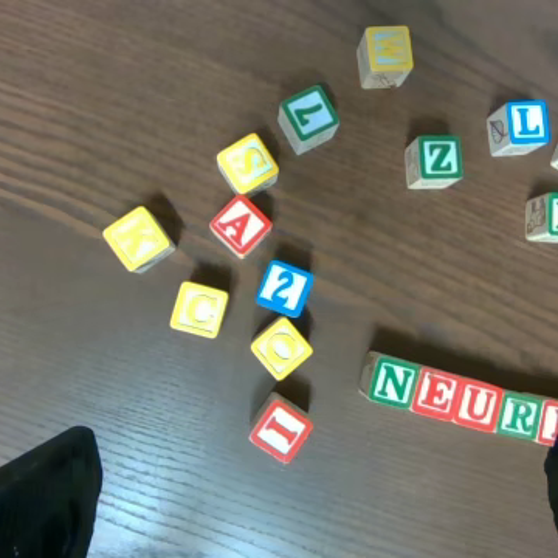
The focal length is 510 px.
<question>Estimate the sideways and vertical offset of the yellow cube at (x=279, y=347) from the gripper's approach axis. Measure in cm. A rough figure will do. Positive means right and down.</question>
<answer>[-3, 11]</answer>
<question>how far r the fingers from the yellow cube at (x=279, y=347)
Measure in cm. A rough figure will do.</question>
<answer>23</answer>
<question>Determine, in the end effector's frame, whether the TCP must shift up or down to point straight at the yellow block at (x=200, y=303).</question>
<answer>down</answer>
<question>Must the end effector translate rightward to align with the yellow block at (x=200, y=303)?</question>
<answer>nope</answer>
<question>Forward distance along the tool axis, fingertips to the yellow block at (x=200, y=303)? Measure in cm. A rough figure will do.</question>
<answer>20</answer>
